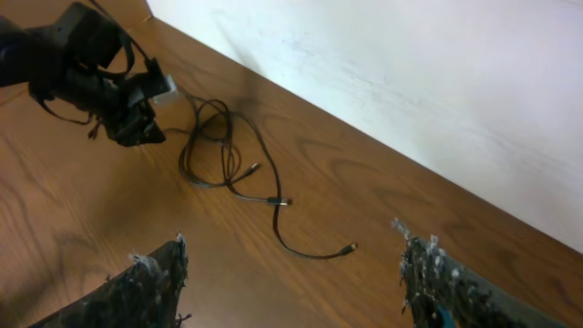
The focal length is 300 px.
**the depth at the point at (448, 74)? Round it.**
0.43 m

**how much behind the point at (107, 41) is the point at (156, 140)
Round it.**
0.15 m

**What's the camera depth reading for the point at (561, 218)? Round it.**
0.47 m

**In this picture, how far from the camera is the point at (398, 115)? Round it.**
0.55 m

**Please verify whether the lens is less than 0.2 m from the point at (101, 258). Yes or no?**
no

